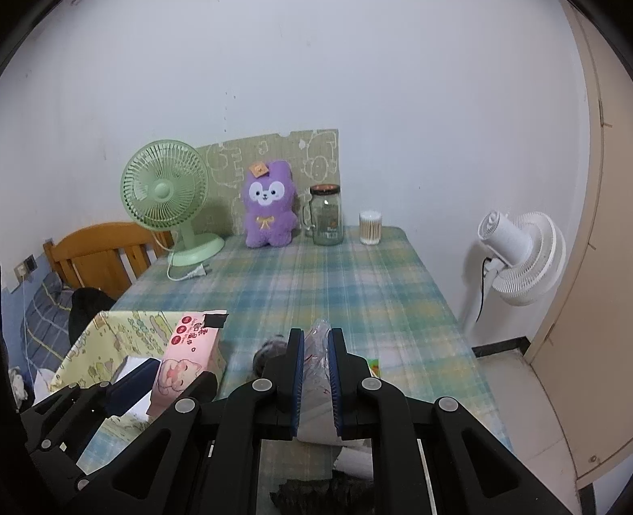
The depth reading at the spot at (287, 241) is sixty-three centimetres.
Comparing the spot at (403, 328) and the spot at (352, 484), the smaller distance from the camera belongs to the spot at (352, 484).
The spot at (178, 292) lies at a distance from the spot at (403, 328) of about forty-five centimetres.
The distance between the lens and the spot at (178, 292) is forty-eight centimetres.
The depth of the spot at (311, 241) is sixty-four centimetres.
